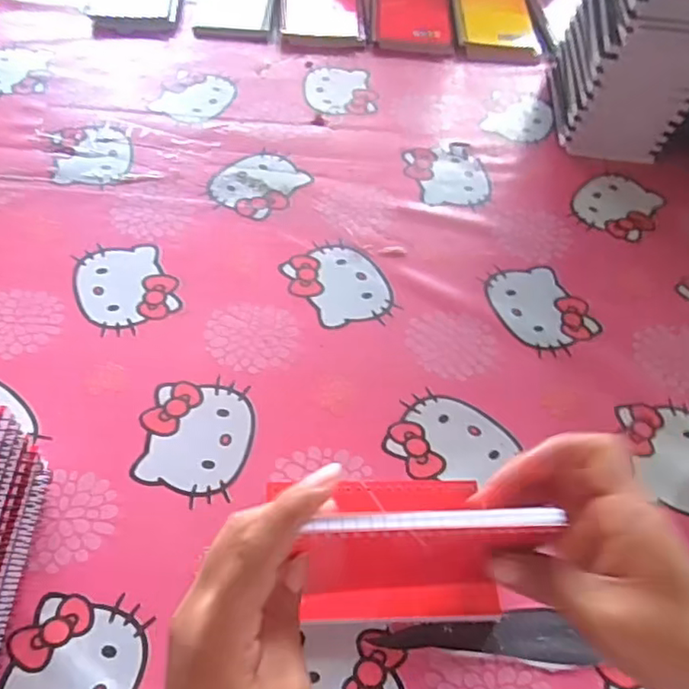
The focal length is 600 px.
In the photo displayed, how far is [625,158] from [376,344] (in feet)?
1.107

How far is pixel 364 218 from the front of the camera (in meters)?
0.520

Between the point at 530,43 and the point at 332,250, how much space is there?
0.386 m

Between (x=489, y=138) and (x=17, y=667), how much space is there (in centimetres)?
56.7

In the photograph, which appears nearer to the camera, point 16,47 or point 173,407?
point 173,407

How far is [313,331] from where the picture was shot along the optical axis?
44.7 cm

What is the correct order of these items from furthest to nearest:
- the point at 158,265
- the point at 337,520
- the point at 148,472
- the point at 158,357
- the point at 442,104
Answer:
the point at 442,104
the point at 158,265
the point at 158,357
the point at 148,472
the point at 337,520

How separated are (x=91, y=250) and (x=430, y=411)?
0.292m

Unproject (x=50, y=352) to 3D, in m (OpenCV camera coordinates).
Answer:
(-0.208, 0.006, 0.416)

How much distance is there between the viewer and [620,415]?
16.85 inches

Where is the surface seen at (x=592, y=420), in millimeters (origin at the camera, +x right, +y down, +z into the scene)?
(171, 53, 421)

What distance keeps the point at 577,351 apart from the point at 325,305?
191 mm

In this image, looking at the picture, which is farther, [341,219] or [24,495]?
[341,219]

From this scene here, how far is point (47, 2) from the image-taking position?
67.6 cm

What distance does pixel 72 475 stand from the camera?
1.188 ft

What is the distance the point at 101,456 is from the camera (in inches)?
14.68

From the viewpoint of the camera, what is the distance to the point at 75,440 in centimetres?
37.8

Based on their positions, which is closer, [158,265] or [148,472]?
[148,472]

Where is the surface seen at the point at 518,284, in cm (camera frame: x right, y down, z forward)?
(13.9, -4.7, 49.2)

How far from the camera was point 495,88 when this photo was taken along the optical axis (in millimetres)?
651

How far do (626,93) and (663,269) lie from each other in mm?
172

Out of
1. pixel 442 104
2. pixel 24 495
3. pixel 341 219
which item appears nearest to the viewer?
pixel 24 495

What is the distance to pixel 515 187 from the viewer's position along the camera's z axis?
562mm
